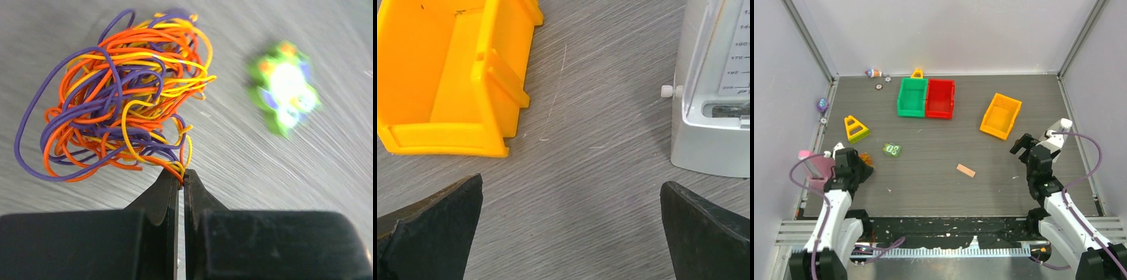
camera to the spot at column 708, row 105 distance pls
(in inches) Answer in a sentence.
The depth is 6.8 in.
what is distance between the spot at column 408, row 30 and the spot at column 718, row 39
(in inches) Tell me briefly.
Close to 10.7 in.
Is the spot at column 718, row 39 located more distant from the camera compared to the spot at column 408, row 30? (Y/N)
N.
What's the depth of the spot at column 508, row 264 in this frame (inches)? Answer in a sentence.
That's 9.8 in.
So how far away from us is the spot at column 603, row 61 in this picture (inches)? Tell me briefly.
Around 11.2 in.
ok so the spot at column 517, row 279 and the spot at column 602, row 30, which one is further away from the camera in this shot
Answer in a sentence.
The spot at column 602, row 30 is deeper.
How far do you reckon the spot at column 517, row 279 is from the spot at column 602, row 30 (inches)? Answer in a sentence.
I'd say 8.9 in.
